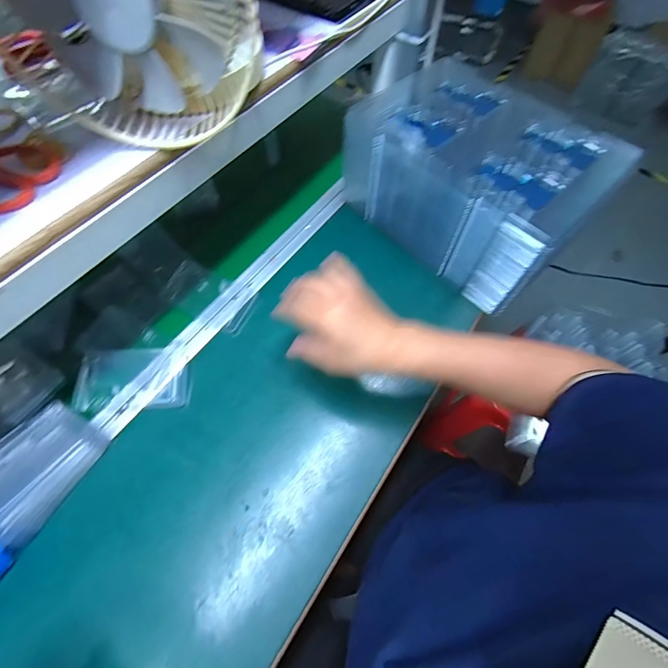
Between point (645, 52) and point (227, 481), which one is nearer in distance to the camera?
point (227, 481)

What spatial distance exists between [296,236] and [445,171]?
25.7 centimetres

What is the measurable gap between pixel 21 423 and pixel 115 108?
1.186ft

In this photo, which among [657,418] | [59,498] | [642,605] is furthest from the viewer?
[59,498]

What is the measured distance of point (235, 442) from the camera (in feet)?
1.400

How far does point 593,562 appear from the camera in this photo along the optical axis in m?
0.179

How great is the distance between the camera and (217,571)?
1.213ft

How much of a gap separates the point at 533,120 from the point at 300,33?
1.130ft

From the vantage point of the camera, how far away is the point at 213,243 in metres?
0.720

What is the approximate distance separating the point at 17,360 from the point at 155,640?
357 mm

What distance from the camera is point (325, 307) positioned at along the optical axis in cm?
35.8

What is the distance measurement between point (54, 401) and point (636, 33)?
2800mm

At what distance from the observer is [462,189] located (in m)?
0.434

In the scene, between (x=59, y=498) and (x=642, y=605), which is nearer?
(x=642, y=605)

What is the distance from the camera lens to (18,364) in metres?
0.429

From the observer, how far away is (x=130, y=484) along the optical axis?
1.321 feet

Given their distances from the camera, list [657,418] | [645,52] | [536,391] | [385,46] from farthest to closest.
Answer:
[645,52], [385,46], [536,391], [657,418]

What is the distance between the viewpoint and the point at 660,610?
0.148 m

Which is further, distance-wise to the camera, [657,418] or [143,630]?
[143,630]

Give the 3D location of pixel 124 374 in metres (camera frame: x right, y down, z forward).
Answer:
(-0.275, 0.053, 0.454)

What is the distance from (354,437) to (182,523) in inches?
8.59

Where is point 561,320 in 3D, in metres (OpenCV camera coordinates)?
(0.472, -0.027, 0.718)

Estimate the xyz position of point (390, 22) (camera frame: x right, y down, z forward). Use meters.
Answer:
(0.085, -0.466, 0.517)
